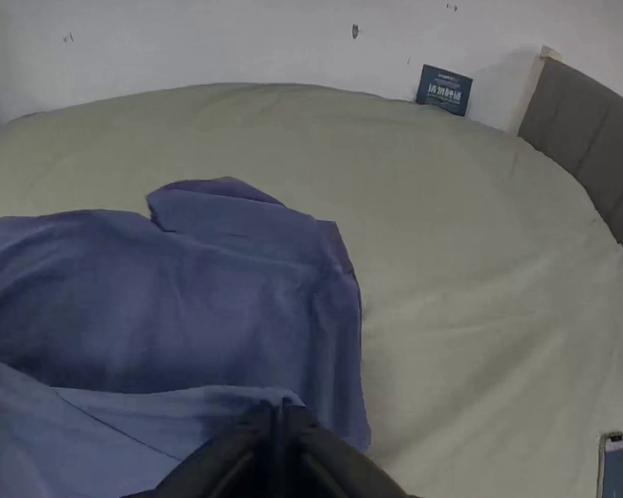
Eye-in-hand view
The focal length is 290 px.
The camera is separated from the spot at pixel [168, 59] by 73.0 cm.
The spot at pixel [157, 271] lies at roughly 24.5 cm from the camera.
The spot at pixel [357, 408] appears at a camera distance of 17.9 cm.
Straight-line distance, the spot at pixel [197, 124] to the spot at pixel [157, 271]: 37.8 cm.
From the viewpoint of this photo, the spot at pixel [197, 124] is 50.2 cm away.
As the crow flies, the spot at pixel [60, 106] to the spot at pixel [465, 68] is 147.0 cm.
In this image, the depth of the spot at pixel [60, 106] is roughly 76.9 cm.
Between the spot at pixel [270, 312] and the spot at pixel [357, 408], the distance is 10.4 cm.
